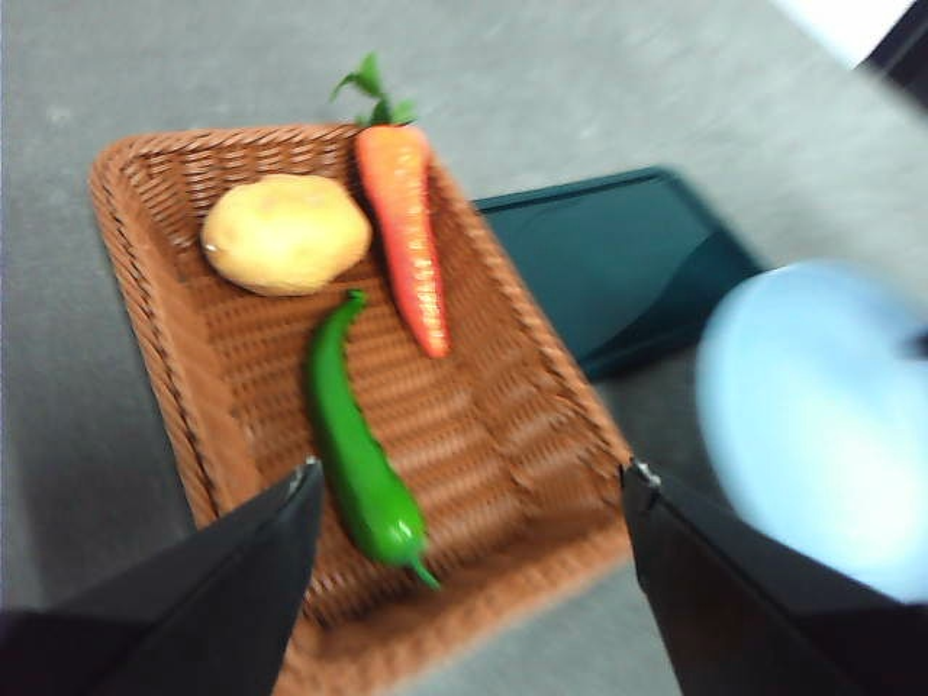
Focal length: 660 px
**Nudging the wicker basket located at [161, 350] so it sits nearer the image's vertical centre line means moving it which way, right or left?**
right

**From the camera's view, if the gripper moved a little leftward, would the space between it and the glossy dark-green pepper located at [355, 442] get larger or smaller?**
smaller

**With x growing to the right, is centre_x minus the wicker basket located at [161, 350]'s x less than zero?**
no

